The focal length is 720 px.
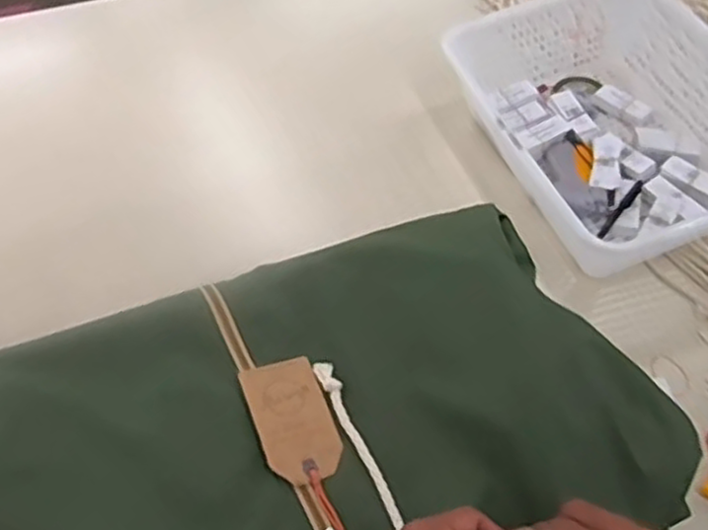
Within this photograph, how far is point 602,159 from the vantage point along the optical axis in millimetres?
978

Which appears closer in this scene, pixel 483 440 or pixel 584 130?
pixel 483 440

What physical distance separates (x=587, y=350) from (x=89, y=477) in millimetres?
381

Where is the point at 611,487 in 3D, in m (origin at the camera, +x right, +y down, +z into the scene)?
(0.190, 0.163, 0.521)

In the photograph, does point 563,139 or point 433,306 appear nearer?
point 433,306

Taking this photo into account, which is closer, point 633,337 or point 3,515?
point 3,515

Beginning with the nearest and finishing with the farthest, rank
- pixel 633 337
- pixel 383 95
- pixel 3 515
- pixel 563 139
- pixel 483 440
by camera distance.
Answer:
pixel 3 515
pixel 483 440
pixel 633 337
pixel 563 139
pixel 383 95

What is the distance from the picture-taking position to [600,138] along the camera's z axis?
0.995m

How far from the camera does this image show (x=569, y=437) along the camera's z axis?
533mm

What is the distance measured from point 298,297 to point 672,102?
704 mm

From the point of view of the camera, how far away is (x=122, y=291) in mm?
889

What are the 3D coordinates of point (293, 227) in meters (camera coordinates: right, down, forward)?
(-0.078, -0.049, 0.946)

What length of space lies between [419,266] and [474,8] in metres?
0.798

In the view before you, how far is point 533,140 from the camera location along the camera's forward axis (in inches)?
39.47

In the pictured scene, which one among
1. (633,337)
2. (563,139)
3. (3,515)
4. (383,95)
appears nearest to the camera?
(3,515)

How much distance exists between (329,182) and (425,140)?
0.153 m

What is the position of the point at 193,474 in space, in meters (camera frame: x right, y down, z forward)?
(-0.113, 0.147, 0.510)

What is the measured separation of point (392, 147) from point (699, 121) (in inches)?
16.97

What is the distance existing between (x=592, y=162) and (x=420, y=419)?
1.873 ft

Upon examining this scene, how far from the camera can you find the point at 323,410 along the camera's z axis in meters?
0.564

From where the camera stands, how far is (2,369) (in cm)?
51.1

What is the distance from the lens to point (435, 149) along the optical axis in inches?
40.33

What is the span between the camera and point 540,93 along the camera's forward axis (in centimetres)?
105.2
